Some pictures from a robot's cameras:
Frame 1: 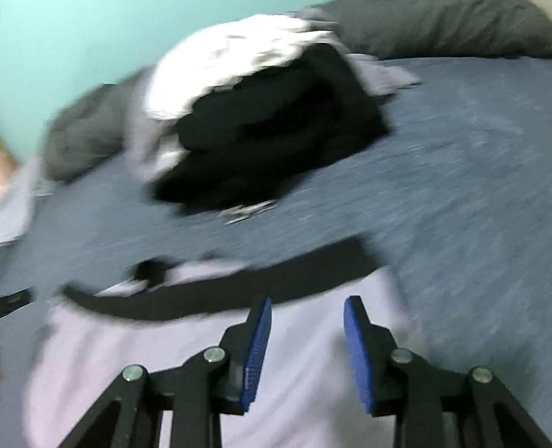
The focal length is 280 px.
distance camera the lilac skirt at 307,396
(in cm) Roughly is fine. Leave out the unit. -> 17
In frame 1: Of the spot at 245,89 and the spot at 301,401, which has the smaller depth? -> spot at 301,401
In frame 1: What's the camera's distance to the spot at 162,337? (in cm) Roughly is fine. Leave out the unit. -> 26
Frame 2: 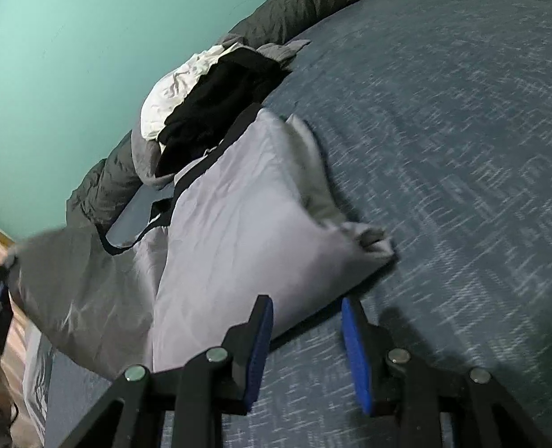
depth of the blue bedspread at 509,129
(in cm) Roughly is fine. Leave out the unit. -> 12
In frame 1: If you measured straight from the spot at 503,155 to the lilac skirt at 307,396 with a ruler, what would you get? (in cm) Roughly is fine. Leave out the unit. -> 37
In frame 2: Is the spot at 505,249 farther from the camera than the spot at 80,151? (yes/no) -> No.
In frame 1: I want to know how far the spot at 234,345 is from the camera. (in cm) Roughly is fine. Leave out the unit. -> 9
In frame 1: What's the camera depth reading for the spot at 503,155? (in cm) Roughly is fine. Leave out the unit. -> 27
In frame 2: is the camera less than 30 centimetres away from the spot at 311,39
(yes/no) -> No.
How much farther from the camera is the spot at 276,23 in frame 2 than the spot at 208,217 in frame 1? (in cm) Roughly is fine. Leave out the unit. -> 30
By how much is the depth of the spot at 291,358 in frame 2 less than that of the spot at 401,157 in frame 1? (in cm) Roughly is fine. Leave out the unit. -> 18
